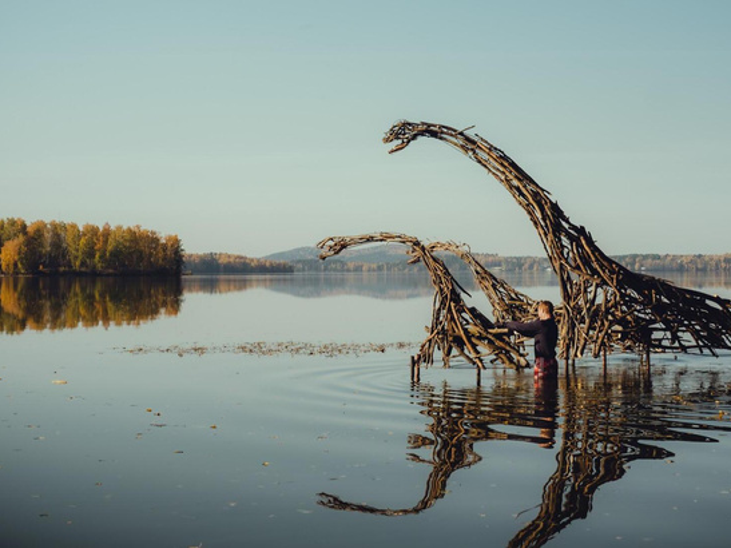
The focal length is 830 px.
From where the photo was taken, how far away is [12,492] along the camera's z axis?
35.6ft

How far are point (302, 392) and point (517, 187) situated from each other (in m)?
6.90

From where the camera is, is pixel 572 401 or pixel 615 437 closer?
pixel 615 437

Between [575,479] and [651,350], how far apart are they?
1245cm

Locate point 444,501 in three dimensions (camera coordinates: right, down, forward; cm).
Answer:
(95, 274, 996)

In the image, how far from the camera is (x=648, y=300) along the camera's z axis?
20.1 m

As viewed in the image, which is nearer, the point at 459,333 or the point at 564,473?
the point at 564,473

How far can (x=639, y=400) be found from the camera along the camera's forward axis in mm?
16921

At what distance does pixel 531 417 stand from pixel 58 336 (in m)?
25.5

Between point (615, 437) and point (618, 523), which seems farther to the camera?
point (615, 437)

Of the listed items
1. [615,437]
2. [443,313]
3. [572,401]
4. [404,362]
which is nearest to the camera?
[615,437]

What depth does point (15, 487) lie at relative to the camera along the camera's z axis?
437 inches

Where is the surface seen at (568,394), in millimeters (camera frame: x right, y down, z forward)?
(4360, 2598, 17618)

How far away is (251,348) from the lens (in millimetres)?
30628

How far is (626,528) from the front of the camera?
345 inches

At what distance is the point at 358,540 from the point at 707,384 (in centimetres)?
1380

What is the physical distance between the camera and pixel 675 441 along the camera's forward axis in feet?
42.1

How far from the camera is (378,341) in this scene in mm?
33238

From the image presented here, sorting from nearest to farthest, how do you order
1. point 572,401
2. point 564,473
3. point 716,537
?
point 716,537, point 564,473, point 572,401

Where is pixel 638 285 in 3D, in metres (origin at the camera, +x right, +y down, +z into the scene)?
(6.67, 0.28, 20.00)

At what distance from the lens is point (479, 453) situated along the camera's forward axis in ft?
40.4

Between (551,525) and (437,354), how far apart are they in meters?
20.8

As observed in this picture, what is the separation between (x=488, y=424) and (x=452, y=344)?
5338 millimetres
